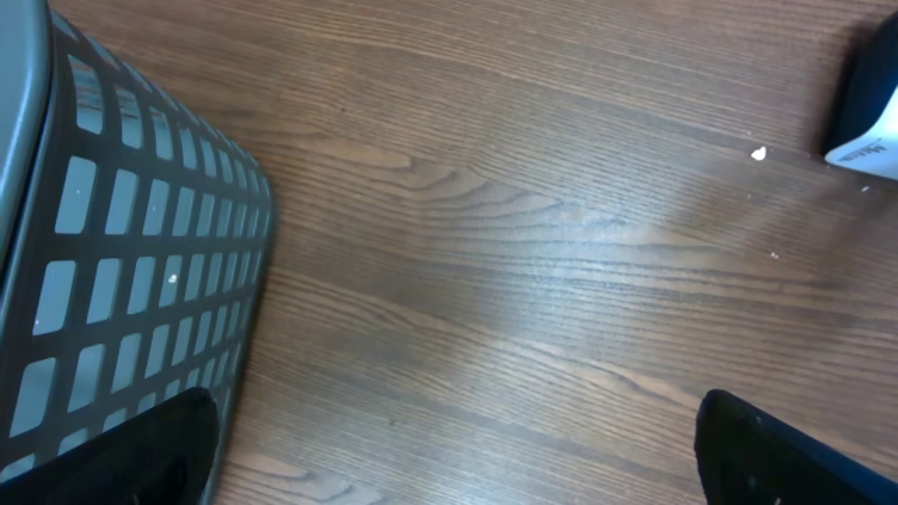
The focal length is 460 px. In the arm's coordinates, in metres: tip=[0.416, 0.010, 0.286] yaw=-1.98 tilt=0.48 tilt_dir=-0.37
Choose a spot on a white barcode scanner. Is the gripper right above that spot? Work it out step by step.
White barcode scanner: pixel (862, 142)
Where the gripper would land: (456, 301)
Gap right in the image ≈ 0.295 m
Gap up in the image ≈ 0.122 m
Image right, in the arm's axes = (cos(yaw), sin(yaw)) = (cos(-1.98), sin(-1.98)) = (-0.398, -0.917)
Image up, in the arm's axes = (-sin(yaw), cos(yaw)) = (0.917, -0.398)
Move = gap right * image right + gap up * image up = 0.295 * (-0.398, -0.917) + 0.122 * (0.917, -0.398) = (-0.006, -0.319) m
New position = tip + move = (0.416, 0.010) + (-0.006, -0.319) = (0.410, -0.309) m
Length of the move = sqrt((-0.006)^2 + (-0.319)^2) = 0.319 m
Lined up (within 0.02 m)? 0.319 >= 0.02, so no
